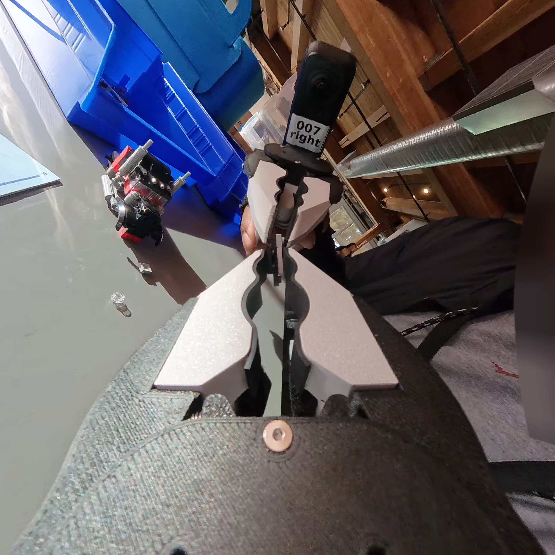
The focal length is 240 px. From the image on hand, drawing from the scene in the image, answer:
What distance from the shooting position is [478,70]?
2.607 metres

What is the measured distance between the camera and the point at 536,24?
1.983m

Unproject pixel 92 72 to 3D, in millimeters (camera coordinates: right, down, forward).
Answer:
(-174, -194, 223)

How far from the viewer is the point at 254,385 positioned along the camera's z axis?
0.715 feet

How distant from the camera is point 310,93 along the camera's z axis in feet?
0.697

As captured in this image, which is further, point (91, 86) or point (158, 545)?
point (91, 86)

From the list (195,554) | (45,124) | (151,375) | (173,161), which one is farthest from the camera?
(173,161)

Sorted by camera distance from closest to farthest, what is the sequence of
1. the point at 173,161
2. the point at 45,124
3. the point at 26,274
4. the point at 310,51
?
1. the point at 26,274
2. the point at 310,51
3. the point at 45,124
4. the point at 173,161

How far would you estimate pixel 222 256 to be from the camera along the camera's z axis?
1.166 ft

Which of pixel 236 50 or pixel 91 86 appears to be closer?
pixel 91 86

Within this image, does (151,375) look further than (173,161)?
No

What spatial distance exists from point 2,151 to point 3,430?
17.7 centimetres

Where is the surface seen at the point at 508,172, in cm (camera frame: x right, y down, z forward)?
(312.3, -142.2, 318.8)

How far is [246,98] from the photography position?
64.1 cm

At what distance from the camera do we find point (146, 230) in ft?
0.680

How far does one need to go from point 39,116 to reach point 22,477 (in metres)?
0.279

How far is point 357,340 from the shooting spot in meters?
0.077

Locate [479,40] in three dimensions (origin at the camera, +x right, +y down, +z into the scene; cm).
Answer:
(187.2, -219.5, 217.8)

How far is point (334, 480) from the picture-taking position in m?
0.044

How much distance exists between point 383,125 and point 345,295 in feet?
19.092

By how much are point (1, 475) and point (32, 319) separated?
0.063m

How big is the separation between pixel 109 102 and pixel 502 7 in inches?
128.43

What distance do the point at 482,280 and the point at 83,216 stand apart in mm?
403
